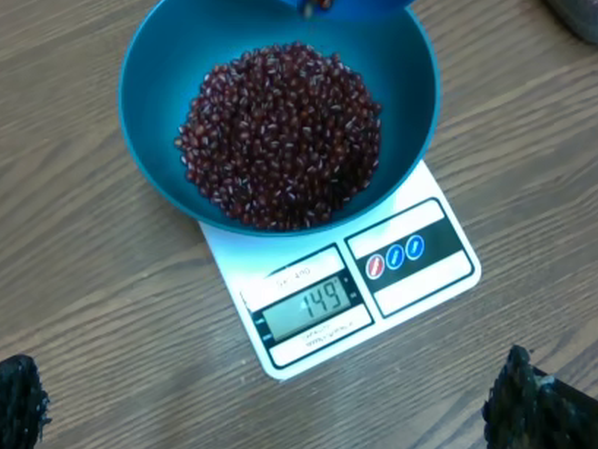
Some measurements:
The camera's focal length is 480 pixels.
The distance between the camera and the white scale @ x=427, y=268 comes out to 0.307 m.
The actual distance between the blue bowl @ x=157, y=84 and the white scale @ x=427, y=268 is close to 0.202 m.
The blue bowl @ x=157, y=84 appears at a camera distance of 0.276 m.
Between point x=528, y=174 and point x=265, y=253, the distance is 0.196 m.
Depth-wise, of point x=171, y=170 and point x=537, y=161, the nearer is point x=171, y=170.
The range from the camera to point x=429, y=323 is 0.313 m.
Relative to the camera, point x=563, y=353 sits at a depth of 0.310 m.
